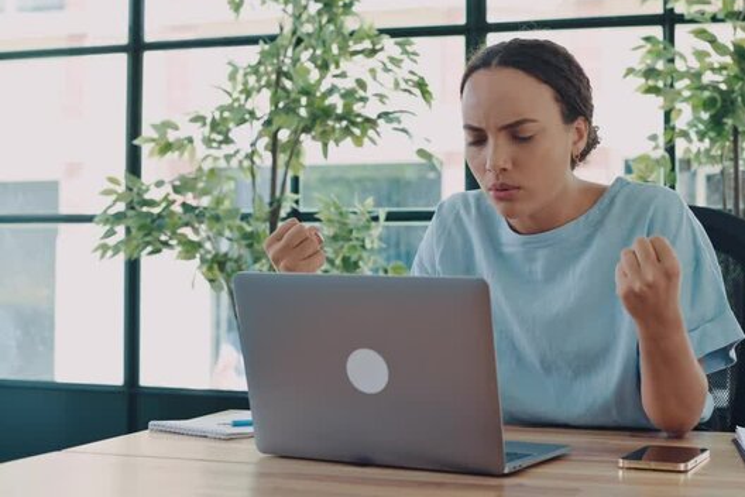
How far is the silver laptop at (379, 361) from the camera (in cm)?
133.9
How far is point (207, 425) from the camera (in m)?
1.687
